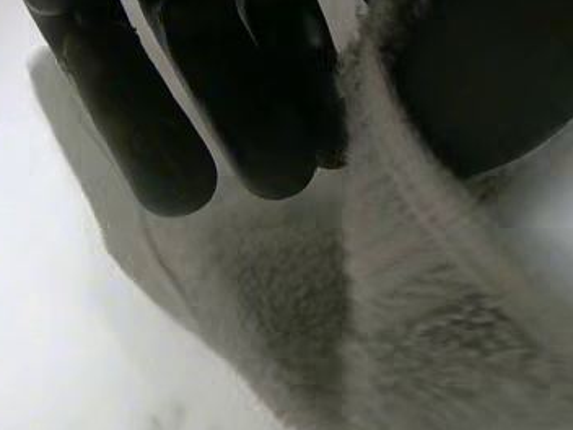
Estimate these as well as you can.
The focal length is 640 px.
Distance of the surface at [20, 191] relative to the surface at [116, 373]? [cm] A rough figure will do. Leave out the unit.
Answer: 15
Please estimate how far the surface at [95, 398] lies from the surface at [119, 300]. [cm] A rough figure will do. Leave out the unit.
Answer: 4
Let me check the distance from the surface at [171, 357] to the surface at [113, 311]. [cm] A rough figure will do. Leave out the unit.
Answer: 4
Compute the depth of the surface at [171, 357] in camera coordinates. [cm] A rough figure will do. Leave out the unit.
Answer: 22
